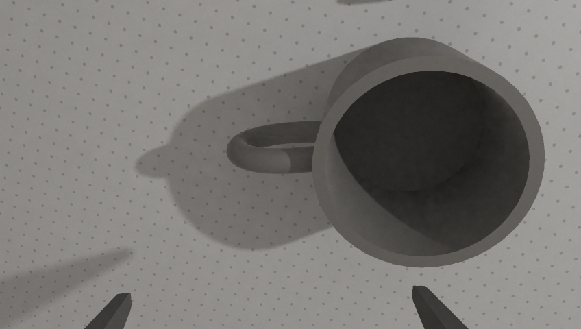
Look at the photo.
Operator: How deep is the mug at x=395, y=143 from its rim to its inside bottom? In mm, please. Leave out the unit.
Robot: 61
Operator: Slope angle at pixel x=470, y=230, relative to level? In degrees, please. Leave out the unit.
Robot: 90
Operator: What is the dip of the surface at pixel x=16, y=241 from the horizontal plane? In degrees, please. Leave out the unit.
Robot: 0
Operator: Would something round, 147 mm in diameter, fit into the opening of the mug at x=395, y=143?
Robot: Nope
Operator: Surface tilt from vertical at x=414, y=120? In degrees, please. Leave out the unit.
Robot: 90
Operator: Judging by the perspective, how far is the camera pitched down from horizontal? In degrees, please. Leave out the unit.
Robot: 69
